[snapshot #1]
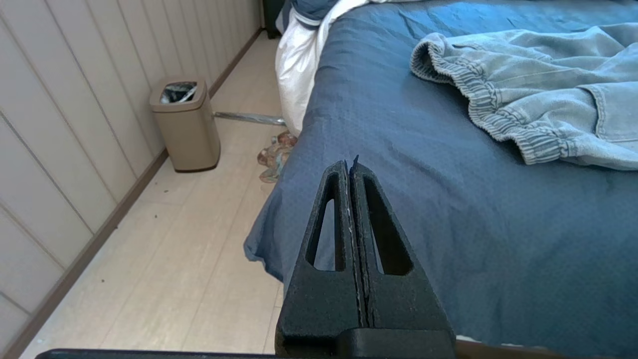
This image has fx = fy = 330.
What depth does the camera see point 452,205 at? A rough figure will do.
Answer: about 15 inches
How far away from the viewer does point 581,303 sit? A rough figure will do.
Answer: about 15 inches
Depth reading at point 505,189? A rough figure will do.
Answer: about 15 inches
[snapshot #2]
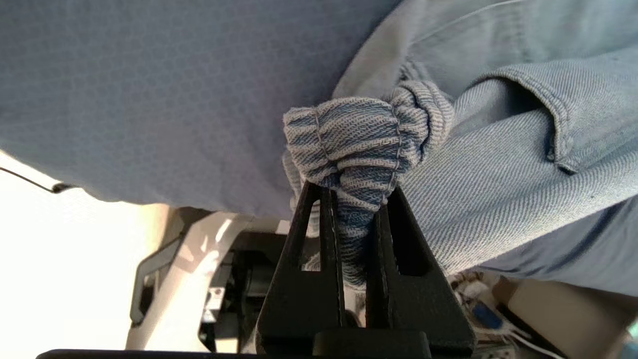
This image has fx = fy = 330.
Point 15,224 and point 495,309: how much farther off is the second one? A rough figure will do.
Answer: about 28 inches
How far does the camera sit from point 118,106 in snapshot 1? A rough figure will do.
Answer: about 46 inches
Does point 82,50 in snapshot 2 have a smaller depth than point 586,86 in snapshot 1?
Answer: yes
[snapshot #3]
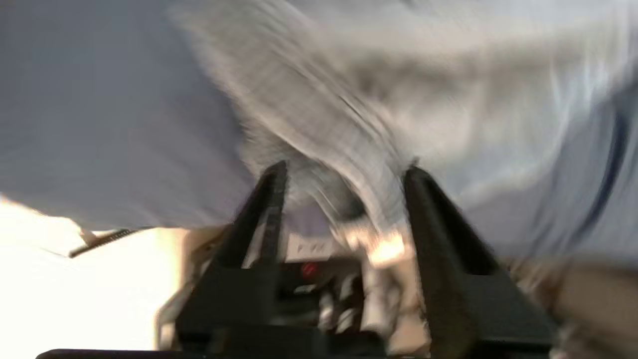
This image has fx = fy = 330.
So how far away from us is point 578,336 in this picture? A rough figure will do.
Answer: about 50 inches
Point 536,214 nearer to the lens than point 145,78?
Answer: no
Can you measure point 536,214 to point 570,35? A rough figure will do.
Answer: about 9 inches
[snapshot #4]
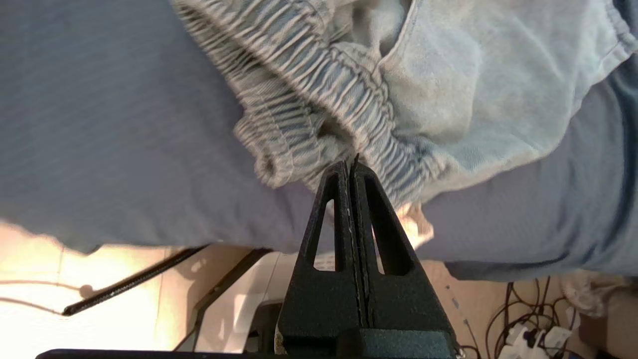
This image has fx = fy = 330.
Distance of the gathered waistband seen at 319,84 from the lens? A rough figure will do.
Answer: about 8 inches
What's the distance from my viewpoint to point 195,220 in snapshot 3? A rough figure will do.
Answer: about 12 inches
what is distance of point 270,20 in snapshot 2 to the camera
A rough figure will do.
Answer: about 8 inches
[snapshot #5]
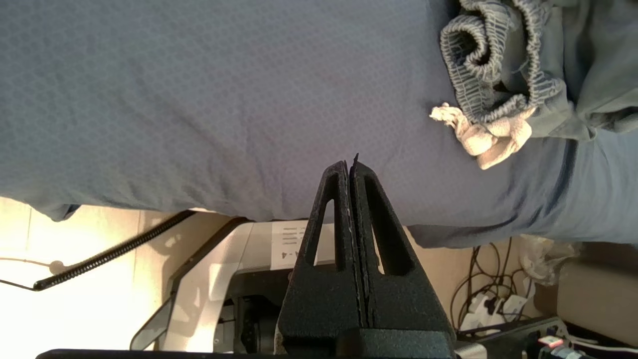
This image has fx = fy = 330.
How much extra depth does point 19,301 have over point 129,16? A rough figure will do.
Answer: about 18 inches
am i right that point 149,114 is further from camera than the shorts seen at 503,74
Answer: no
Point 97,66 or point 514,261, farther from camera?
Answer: point 514,261
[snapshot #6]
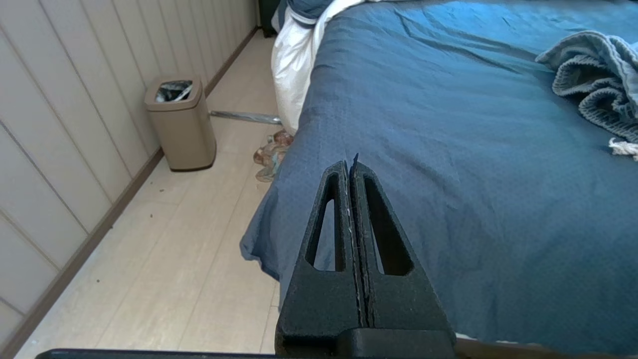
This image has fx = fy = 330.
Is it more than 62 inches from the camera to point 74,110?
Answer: no
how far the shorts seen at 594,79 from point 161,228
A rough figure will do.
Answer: about 49 inches
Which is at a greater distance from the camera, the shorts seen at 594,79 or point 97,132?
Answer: point 97,132
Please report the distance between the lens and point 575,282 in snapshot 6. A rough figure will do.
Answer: about 16 inches
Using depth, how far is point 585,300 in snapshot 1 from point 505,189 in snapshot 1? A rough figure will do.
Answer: about 6 inches
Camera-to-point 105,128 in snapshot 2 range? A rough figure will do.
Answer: about 8 inches
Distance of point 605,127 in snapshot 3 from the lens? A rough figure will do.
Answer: about 17 inches
